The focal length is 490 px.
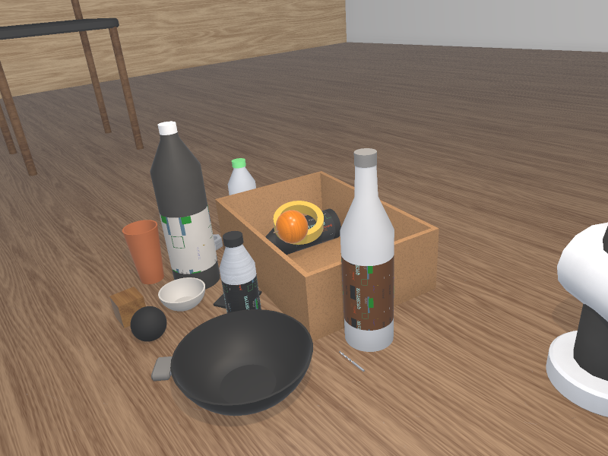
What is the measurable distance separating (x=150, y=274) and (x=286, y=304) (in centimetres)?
30.6

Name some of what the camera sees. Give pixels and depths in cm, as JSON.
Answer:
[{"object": "bowl", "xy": [182, 293], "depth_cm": 90.4}, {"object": "bottle", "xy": [367, 261], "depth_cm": 66.6}]

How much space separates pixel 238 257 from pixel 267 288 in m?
0.167

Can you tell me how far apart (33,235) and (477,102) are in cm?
180.2

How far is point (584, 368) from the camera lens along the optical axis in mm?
622

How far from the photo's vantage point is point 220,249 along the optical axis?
1069mm

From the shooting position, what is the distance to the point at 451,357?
2.331ft

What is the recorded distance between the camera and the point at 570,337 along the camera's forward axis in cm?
67.8

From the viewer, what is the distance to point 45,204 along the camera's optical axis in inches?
55.27

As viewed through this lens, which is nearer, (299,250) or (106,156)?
(299,250)

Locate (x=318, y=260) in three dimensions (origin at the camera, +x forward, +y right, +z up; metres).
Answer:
(0.989, 0.029, -0.066)

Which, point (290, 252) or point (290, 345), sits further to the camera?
point (290, 252)

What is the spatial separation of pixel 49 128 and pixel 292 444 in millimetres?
2205

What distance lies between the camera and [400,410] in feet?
2.068

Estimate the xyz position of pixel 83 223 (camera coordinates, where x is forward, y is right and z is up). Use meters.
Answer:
(1.254, -0.568, 0.011)

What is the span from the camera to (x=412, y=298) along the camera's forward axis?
84.9cm

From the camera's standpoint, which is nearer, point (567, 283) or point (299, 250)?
point (567, 283)

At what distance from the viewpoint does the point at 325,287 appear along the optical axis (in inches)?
29.10
